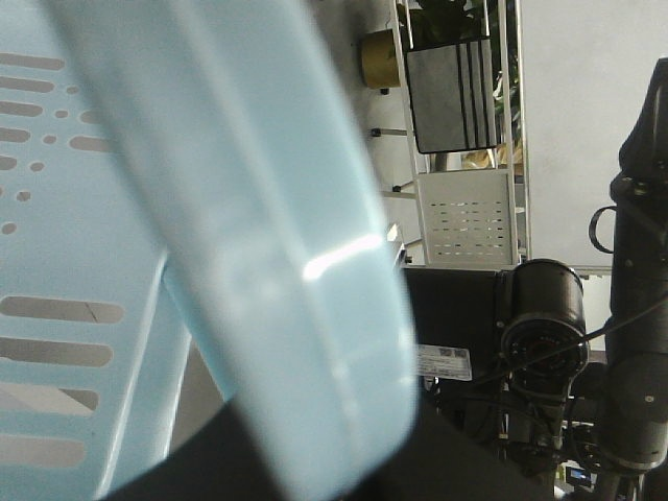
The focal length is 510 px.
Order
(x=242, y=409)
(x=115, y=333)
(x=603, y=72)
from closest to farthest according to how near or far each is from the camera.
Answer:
(x=242, y=409)
(x=115, y=333)
(x=603, y=72)

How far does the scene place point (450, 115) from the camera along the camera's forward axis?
6.448 feet

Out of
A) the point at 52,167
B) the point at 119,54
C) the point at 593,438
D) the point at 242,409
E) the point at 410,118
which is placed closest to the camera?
the point at 119,54

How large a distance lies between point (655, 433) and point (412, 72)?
1.731m

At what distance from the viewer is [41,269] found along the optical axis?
221mm

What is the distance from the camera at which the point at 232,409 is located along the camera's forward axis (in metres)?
0.073

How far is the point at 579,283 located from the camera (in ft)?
1.670

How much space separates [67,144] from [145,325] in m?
0.104

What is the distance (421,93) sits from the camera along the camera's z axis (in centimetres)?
197.1

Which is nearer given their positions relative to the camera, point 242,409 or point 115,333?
point 242,409

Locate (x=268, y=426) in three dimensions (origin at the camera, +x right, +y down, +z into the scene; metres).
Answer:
(-0.007, 0.027, 0.070)

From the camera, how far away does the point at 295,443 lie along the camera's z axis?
6.8 cm

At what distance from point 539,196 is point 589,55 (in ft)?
1.741

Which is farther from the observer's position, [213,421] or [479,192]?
[479,192]

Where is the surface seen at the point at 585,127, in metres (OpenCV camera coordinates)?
(0.925, -0.360, 1.822)

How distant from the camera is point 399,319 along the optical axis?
59mm

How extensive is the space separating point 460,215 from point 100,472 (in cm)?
208.0

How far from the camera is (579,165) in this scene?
1.887 metres

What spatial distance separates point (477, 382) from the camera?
0.439 m

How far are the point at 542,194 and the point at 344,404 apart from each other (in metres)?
2.108

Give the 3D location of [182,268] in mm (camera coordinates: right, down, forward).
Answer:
(-50, 14, 186)

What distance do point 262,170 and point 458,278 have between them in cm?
45.7
